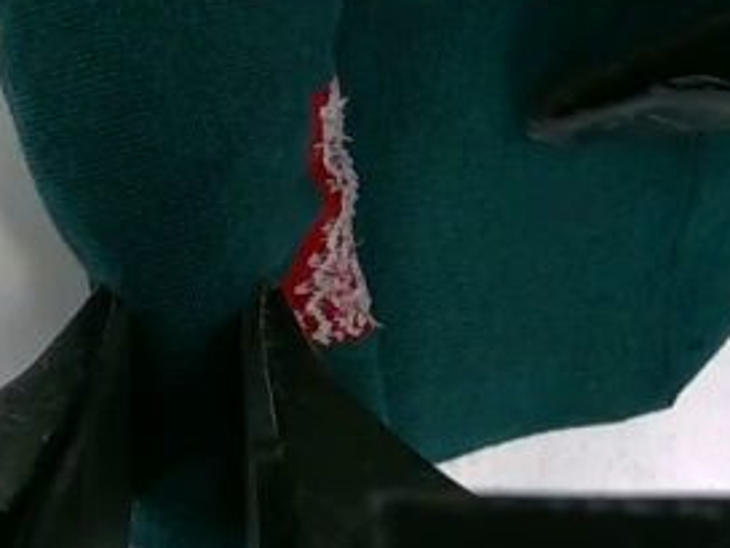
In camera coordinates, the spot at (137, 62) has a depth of 0.121 m.
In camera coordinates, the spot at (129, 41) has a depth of 0.120 m.
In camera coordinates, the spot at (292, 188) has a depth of 0.142 m.
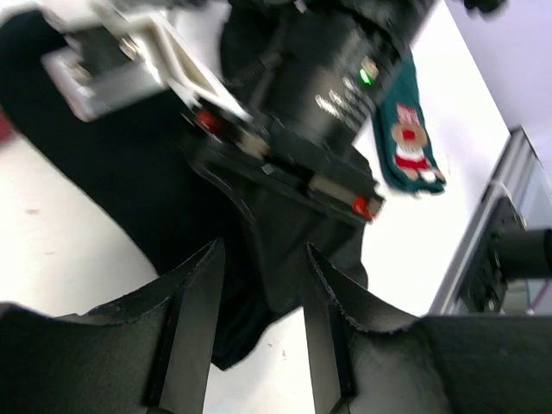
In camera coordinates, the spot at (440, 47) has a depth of 0.474 m.
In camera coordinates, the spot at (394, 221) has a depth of 0.341 m.
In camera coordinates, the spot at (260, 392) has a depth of 0.225 m.
